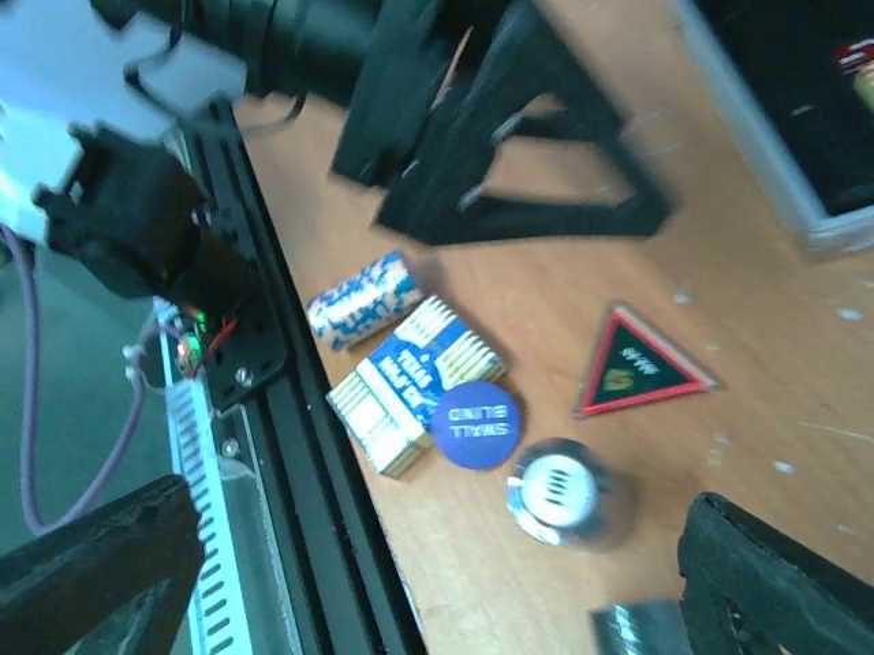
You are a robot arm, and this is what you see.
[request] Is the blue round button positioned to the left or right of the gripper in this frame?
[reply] Right
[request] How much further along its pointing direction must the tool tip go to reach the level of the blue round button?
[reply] ~15.9 centimeters
